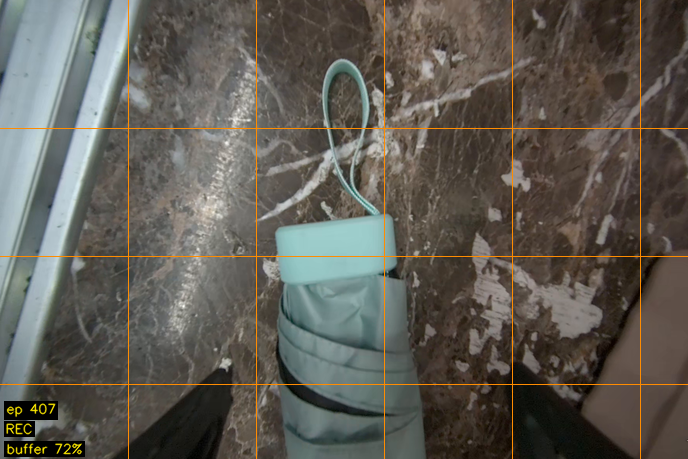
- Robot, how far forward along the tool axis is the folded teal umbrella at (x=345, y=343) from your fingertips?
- 0.018 m
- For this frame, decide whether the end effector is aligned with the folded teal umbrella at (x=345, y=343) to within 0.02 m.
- yep
